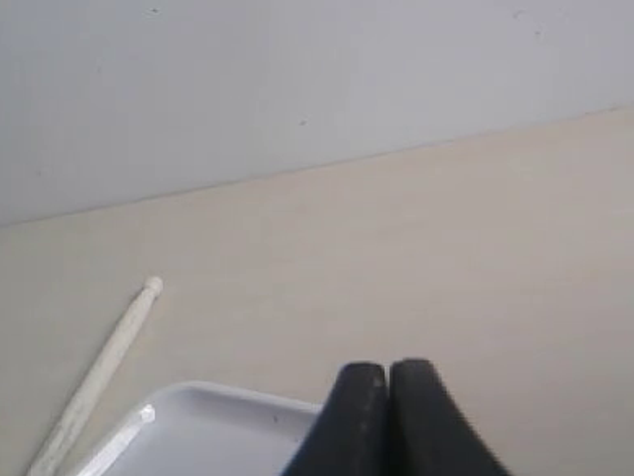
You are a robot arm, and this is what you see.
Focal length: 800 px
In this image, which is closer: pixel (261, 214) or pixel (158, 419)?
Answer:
pixel (158, 419)
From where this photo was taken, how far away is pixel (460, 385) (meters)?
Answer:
0.420 m
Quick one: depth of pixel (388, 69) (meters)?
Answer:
0.647 m
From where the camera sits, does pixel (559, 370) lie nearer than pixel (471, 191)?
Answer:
yes
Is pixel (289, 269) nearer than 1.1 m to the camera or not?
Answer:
yes
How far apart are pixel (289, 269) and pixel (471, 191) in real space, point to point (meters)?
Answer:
0.151 m
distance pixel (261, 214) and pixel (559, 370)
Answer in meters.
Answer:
0.310 m
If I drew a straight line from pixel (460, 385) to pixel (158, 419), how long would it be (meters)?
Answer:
0.168 m
